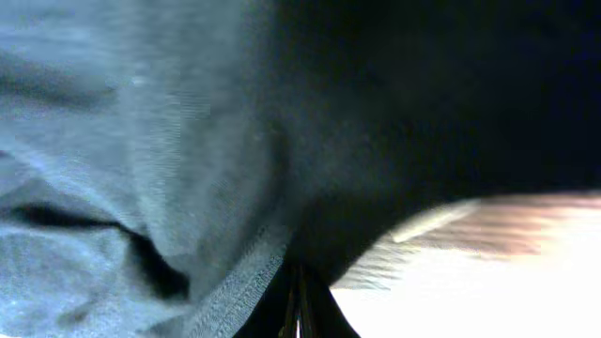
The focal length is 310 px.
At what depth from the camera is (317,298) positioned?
68 millimetres

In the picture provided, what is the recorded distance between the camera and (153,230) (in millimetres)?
108

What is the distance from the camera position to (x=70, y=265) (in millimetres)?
122

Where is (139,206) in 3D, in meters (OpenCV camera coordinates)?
(-0.056, 0.014, 0.107)

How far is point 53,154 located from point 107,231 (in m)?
0.032

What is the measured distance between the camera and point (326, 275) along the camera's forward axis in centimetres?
9.7

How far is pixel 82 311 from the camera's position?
132 millimetres

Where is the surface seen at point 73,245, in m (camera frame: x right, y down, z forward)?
(-0.087, 0.030, 0.117)

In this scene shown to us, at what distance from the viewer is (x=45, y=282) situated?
5.03 inches

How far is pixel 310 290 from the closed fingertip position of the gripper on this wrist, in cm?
2.4

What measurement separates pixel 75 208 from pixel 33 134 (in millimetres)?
29

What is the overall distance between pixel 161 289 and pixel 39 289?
61 mm

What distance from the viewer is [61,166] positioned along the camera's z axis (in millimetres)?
106

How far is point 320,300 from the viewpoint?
0.067 m

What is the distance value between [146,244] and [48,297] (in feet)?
0.204

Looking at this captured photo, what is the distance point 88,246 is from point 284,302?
92 millimetres

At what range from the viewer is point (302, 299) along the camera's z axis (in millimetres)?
71

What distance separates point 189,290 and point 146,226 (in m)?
0.029

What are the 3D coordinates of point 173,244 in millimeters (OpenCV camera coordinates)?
(-44, 27, 108)
